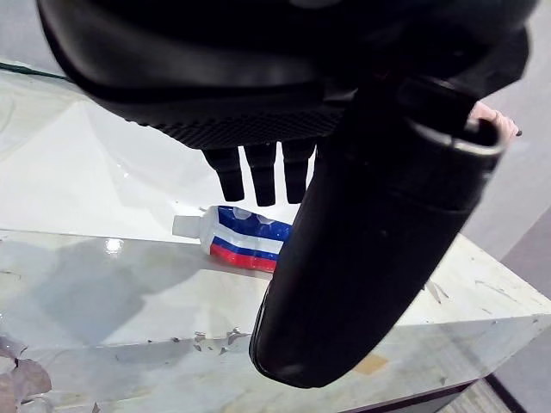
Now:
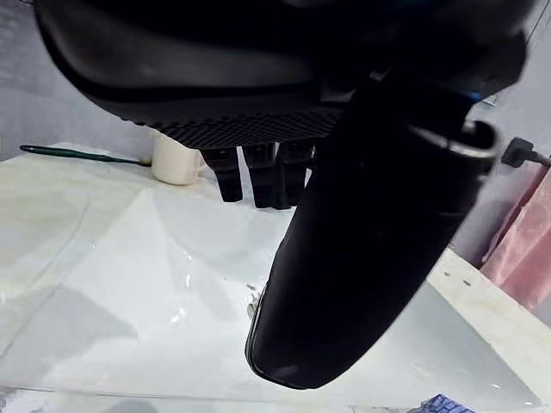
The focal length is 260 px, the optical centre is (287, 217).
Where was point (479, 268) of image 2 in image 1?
hidden
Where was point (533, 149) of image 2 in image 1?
hidden
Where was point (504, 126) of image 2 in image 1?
hidden
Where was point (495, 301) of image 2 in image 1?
hidden
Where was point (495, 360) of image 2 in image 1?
hidden
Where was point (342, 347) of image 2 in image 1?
on the gripper
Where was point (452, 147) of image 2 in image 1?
on the gripper
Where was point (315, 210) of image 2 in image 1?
on the gripper
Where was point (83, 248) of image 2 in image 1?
[18, 140]
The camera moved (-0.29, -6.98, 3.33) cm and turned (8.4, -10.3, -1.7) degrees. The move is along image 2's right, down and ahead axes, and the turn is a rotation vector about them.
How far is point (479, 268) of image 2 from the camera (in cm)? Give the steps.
In image 1: hidden, so can't triangulate
Estimated depth ≈ 67.3 cm
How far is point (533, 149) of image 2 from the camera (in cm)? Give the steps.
In image 1: hidden, so can't triangulate
Estimated depth ≈ 59.1 cm
